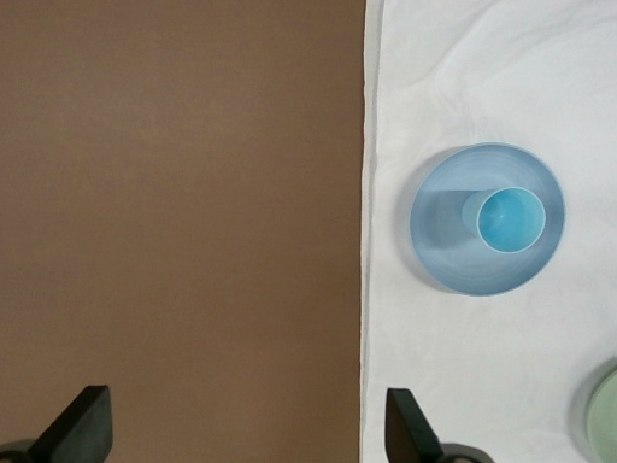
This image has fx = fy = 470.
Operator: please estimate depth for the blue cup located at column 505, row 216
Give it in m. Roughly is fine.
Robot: around 0.59 metres
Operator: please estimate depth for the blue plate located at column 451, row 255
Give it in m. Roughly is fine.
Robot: around 0.62 metres
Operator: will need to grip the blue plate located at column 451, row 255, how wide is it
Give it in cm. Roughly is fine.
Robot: around 20 centimetres
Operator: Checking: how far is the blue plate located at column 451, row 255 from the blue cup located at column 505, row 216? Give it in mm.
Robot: around 82 millimetres
